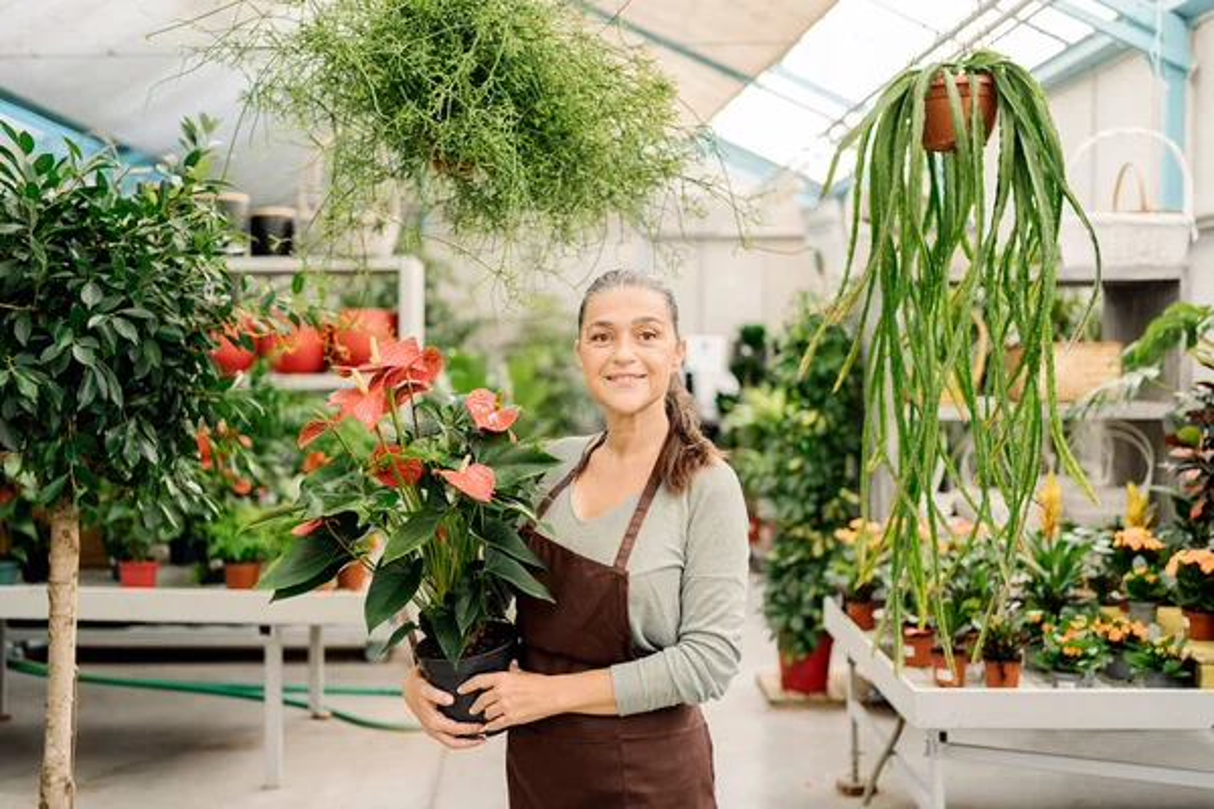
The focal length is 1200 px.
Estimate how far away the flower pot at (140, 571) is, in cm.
398.8
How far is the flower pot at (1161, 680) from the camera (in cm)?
293.6
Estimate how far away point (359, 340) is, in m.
4.168
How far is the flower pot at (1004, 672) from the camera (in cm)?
291.0
